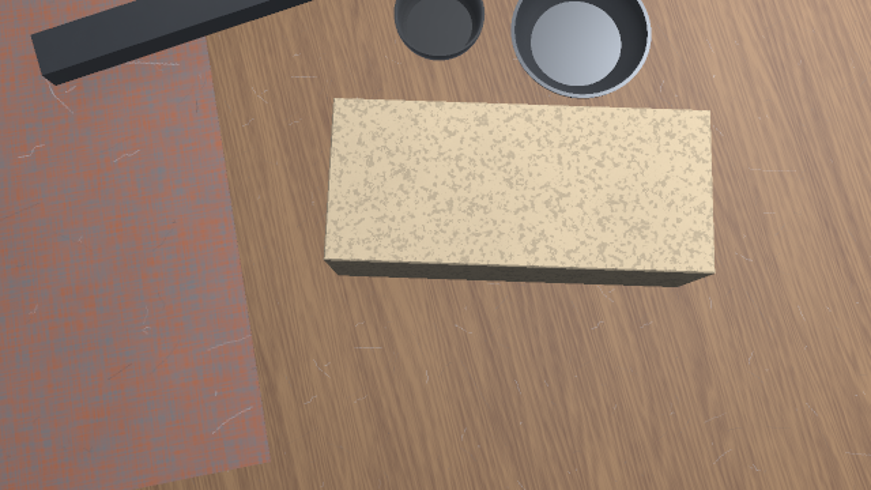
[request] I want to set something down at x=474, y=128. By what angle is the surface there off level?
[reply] About 0°.
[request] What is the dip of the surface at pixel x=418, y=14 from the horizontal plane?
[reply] About 1°.
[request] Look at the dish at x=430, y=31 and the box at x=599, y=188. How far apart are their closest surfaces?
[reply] About 1.7 inches.
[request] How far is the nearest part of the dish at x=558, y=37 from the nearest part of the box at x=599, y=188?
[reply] About 0.8 inches.
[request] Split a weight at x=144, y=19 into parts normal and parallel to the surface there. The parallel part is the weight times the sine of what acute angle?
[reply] About 0°.
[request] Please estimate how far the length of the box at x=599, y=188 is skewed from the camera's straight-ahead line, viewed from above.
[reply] About 88°.
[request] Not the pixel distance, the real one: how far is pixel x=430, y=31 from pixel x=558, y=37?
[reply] About 3.1 inches.
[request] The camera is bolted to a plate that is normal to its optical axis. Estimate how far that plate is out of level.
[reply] About 10°.
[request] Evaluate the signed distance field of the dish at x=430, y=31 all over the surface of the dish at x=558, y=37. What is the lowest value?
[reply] About 0.6 inches.
